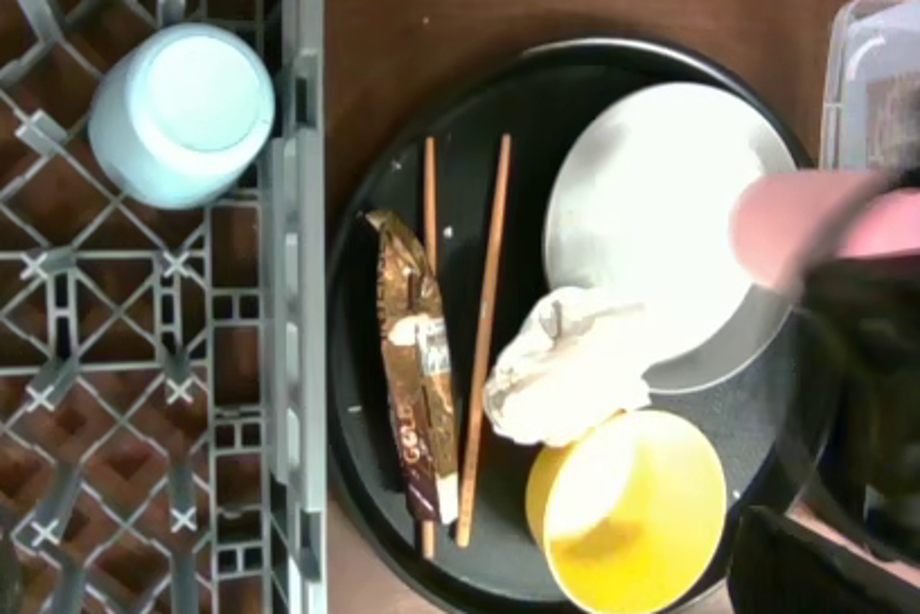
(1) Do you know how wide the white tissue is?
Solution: About 0.083 meters
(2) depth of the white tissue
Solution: About 0.391 meters
